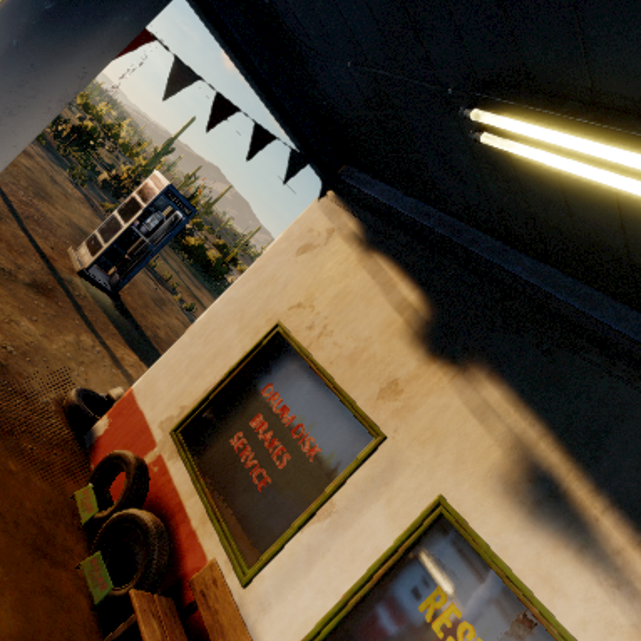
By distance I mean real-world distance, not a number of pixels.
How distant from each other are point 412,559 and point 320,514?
746 millimetres

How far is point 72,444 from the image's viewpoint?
5881mm

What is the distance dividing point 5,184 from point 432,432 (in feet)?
37.5

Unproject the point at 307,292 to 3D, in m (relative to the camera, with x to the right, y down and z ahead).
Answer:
(-0.16, -0.32, 5.51)

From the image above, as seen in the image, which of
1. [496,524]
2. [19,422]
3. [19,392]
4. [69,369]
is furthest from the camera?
[69,369]

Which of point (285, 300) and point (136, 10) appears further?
point (285, 300)

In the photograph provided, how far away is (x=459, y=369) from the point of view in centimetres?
433

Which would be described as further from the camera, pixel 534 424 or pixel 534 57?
pixel 534 424

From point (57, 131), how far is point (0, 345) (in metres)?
21.5

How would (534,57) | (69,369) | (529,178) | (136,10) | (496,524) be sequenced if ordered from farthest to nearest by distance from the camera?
(69,369) > (496,524) > (529,178) > (534,57) > (136,10)

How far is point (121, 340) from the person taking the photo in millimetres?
9905

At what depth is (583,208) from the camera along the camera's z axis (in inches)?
123

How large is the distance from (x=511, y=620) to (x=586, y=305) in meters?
2.02

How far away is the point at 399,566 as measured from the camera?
3946 millimetres

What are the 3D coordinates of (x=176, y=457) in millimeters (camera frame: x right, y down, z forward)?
(-1419, 1298, 5299)

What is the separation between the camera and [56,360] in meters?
6.96

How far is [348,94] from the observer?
4.20 meters

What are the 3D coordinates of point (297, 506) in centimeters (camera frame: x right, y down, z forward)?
(-21, 145, 451)

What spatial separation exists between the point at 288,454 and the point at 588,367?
2412 mm

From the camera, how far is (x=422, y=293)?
482 centimetres

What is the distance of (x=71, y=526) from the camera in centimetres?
481

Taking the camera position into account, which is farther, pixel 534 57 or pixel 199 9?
pixel 199 9

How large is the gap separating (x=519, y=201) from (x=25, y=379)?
5.47 metres
